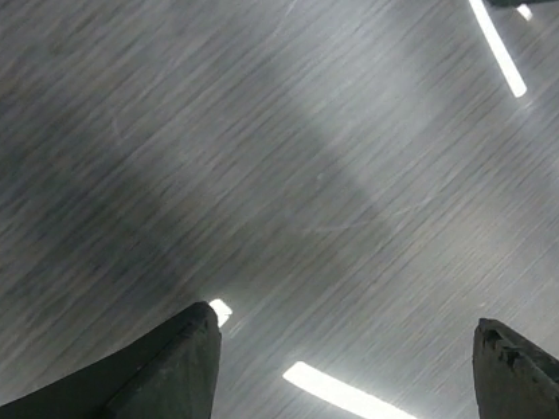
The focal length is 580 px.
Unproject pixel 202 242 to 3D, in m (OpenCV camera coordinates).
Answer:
(-0.019, 0.009, 0.154)

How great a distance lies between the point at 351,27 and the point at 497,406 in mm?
98

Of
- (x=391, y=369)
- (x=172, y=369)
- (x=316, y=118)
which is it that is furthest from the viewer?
(x=391, y=369)

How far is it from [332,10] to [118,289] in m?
0.087

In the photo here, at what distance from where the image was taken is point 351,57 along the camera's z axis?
0.152 m

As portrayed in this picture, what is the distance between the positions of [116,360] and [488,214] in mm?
127

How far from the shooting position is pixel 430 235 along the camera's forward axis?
17.9 cm

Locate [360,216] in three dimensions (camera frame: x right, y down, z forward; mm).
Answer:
(24, 2, 168)

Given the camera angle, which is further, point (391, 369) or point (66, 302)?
point (391, 369)

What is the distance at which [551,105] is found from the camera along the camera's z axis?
0.179m

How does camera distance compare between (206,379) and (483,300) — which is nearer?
(206,379)

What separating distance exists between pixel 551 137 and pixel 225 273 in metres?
0.115

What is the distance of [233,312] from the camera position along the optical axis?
16.4cm

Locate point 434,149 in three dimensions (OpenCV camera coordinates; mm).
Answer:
(46, -18, 170)

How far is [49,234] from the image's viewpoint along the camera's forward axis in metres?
0.141

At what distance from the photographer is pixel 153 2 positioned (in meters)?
0.133

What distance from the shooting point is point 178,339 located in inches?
4.75

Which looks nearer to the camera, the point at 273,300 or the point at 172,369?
the point at 172,369

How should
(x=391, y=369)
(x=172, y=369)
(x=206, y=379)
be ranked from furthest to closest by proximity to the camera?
(x=391, y=369) > (x=206, y=379) > (x=172, y=369)

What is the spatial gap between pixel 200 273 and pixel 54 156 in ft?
0.148

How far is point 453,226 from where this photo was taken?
0.594 feet

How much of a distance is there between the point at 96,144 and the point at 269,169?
0.042 meters

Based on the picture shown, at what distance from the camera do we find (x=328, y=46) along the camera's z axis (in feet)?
0.489
